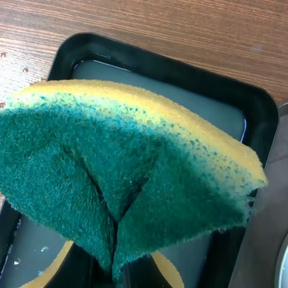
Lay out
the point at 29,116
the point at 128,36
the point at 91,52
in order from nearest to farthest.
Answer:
the point at 29,116
the point at 91,52
the point at 128,36

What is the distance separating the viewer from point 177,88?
0.829 feet

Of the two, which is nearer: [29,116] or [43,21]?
[29,116]

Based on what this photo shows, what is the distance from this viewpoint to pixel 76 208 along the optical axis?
2.72 inches

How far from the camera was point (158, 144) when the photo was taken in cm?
5.9

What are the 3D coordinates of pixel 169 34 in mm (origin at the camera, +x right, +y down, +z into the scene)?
(24, -108, 262)

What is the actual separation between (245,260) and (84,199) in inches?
9.12

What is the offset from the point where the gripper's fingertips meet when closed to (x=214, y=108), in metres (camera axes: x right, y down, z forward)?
(0.078, -0.067, 0.160)

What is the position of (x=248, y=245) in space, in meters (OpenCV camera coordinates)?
(0.095, 0.093, 0.252)

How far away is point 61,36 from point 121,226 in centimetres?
23.6

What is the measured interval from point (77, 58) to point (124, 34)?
56mm

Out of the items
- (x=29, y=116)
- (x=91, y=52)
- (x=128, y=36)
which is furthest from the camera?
(x=128, y=36)

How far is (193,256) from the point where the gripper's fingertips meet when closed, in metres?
0.17

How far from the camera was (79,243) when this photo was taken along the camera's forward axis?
0.235 ft

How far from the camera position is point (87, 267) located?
0.211 feet

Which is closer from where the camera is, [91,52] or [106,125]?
[106,125]

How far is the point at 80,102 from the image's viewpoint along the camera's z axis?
5.8 centimetres

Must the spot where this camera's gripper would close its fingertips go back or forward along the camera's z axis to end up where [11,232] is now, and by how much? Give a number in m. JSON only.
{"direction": "forward", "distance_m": 0.125}

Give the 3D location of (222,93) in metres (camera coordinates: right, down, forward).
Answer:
(0.069, -0.045, 0.241)

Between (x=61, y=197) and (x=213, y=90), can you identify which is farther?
(x=213, y=90)

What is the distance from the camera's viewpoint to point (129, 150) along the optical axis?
0.06 meters

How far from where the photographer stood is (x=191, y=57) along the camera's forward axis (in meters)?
0.26

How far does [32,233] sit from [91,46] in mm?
180

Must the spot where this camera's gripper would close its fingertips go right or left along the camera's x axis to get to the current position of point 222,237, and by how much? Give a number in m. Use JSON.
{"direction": "right", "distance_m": 0.080}

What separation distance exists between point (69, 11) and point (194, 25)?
12.7 centimetres

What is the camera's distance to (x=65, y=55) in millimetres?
220
